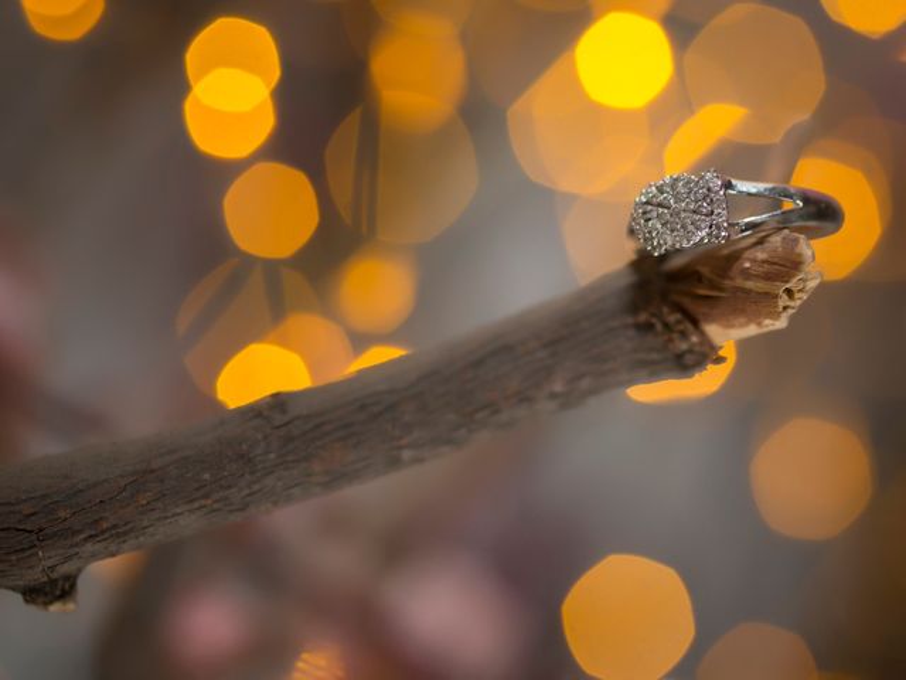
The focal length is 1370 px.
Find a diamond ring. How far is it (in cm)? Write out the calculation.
Position in the image: (708, 213)
Opposite edges: (632, 216), (841, 210)
Span in pixels = √((841 - 632)² + (216 - 210)²) = 209 px
Actual span ≈ 1.9 cm
Depth = focal length · actual span / span in pixels = 1370 · 1.9 / 209 = 12.5 cm
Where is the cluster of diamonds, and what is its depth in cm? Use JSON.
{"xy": [681, 213], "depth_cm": 12.2}
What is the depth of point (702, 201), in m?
0.123
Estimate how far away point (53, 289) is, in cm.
18.1
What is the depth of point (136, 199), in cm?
18.3
